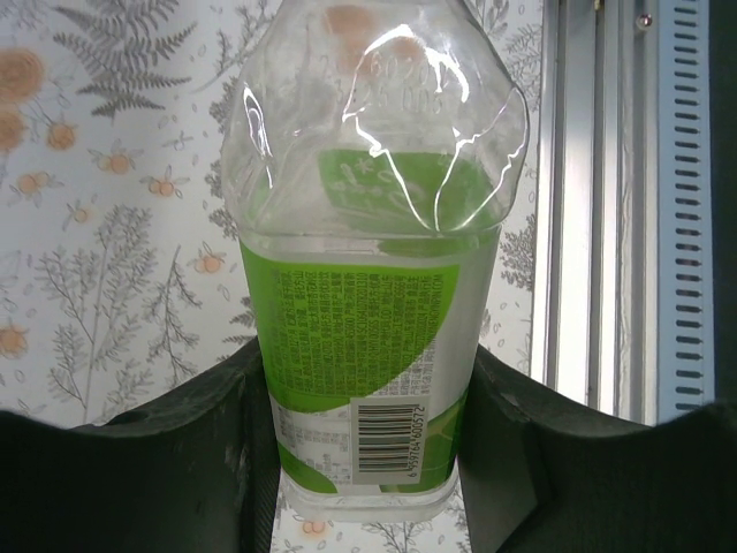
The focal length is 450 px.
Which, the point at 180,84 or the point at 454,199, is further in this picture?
the point at 180,84

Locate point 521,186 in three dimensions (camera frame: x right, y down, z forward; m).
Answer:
(0.111, -0.065, 0.319)

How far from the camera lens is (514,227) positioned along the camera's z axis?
0.313 meters

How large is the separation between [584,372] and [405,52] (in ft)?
0.932

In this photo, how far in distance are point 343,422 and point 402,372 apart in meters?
0.019

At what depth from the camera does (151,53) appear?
31.7 cm

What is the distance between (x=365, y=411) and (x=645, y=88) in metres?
0.360

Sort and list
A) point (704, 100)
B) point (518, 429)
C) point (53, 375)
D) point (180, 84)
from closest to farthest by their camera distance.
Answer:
point (518, 429)
point (53, 375)
point (180, 84)
point (704, 100)

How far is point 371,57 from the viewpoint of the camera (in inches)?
3.08

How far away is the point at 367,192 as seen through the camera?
2.86 inches

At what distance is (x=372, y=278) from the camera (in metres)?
0.078

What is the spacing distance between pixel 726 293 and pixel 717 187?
0.078m

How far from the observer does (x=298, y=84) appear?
80 mm

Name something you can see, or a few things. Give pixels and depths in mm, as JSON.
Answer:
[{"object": "green bottle", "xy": [366, 265], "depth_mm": 76}]

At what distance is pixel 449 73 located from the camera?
0.256 feet

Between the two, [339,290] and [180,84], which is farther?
[180,84]

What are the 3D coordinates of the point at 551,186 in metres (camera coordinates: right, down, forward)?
(0.133, -0.065, 0.319)

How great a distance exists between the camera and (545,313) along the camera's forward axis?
1.004 ft
